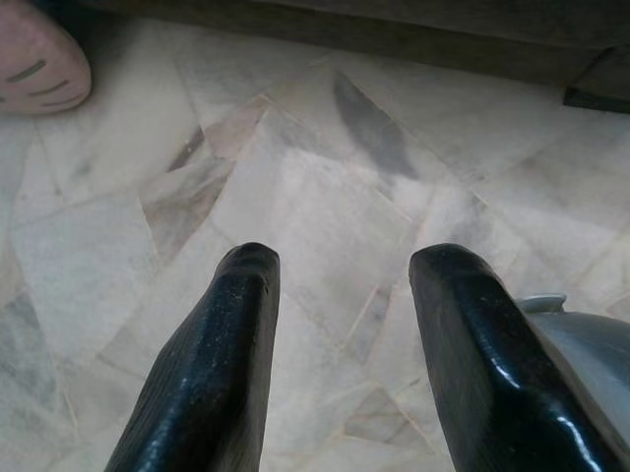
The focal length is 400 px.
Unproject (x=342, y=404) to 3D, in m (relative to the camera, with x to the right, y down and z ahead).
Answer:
(0.039, 0.274, 0.630)

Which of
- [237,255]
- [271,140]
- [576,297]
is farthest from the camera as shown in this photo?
[271,140]

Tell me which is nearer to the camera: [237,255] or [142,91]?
[237,255]

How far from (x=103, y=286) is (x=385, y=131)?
1.925 feet

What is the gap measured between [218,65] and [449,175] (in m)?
0.478

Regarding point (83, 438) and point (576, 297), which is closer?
point (576, 297)

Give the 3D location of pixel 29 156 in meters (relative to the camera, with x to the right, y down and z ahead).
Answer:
(-0.593, -0.156, 0.810)

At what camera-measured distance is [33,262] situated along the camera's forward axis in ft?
2.564

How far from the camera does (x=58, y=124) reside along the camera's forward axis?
80.5 cm

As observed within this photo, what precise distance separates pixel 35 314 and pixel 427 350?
90.0cm

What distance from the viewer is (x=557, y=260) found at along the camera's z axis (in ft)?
1.939

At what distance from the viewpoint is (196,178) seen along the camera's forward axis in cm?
72.3

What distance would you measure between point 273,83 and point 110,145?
346 mm

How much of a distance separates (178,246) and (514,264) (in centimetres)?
56.2

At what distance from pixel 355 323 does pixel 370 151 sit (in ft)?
0.929

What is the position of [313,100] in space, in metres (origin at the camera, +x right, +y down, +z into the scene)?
(-0.007, -0.233, 0.699)

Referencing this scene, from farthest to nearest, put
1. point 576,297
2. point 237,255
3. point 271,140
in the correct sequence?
point 271,140 → point 576,297 → point 237,255

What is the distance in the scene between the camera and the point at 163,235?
2.364ft

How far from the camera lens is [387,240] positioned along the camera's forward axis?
0.646 m

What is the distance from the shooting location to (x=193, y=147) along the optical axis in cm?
73.6

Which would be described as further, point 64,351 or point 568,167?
point 64,351

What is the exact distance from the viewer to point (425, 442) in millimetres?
602

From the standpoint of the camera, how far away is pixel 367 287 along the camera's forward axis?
63.9 cm
